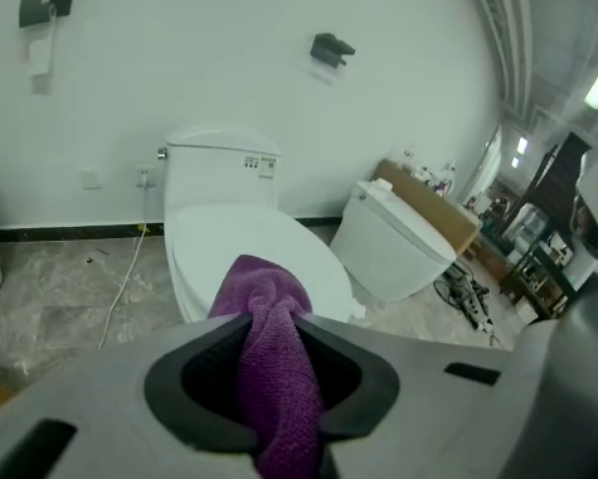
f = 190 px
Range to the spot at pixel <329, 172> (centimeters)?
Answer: Around 119.7 cm
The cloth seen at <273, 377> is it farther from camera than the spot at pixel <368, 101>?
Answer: No
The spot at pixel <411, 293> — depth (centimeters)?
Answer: Around 108.0 cm
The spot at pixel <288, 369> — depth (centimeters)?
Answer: Around 8.0 cm
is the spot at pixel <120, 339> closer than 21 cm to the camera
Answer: No
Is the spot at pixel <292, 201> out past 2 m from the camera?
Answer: No
